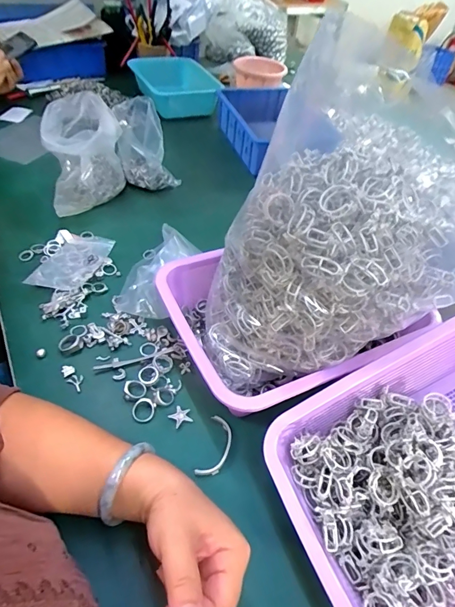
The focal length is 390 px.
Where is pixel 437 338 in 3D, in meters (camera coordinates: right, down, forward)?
(0.203, 0.034, 0.373)

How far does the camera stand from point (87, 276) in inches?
21.48

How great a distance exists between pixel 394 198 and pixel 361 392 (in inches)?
7.41

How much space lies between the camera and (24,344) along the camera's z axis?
18.34 inches

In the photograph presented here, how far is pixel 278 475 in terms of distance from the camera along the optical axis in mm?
344

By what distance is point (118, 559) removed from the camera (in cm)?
33.0

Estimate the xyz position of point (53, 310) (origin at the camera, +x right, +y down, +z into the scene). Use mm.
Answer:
(-224, 9, 497)

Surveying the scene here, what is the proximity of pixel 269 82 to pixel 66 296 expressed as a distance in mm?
904

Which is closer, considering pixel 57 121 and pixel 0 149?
pixel 57 121

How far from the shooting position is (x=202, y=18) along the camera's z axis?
121.1 centimetres

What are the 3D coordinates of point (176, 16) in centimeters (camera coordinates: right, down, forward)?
(-15.3, -85.5, 114.9)

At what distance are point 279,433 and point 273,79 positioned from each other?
3.456ft

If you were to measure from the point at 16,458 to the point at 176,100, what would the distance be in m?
0.877

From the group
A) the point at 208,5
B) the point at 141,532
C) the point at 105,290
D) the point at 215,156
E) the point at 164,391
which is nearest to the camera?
the point at 141,532

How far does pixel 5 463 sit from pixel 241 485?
0.209 metres

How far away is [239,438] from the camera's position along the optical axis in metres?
0.411

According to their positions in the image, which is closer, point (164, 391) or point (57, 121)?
point (164, 391)

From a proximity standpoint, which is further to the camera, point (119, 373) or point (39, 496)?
point (119, 373)

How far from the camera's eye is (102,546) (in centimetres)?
33.2

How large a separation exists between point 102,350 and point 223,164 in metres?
0.510

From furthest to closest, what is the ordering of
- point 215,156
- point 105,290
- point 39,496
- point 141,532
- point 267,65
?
point 267,65, point 215,156, point 105,290, point 141,532, point 39,496

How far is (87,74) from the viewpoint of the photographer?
110.2 centimetres

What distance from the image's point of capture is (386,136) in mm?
955
